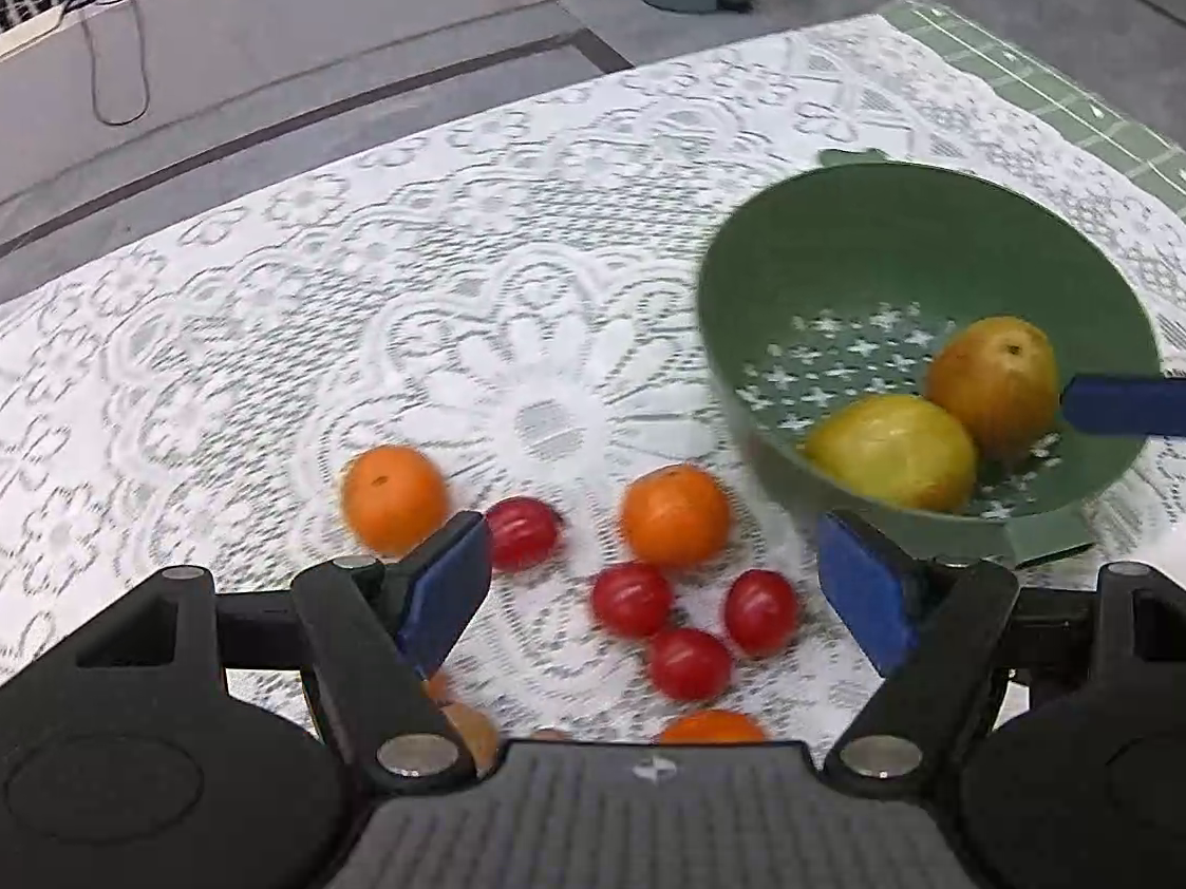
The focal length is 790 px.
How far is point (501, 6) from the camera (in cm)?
165.9
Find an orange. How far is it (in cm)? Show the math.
Pixel: (675, 512)
Edges: (622, 535), (728, 500)
Span in pixels = sqrt((728 - 622)^2 + (535 - 500)^2) = 112 px
True span: about 4.3 cm
Distance = focal length * true span / span in pixels = 790 * 4.3 / 112 = 30.3 cm
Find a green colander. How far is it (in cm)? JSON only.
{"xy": [839, 279], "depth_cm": 39.2}
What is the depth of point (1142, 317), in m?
0.291
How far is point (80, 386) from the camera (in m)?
0.387
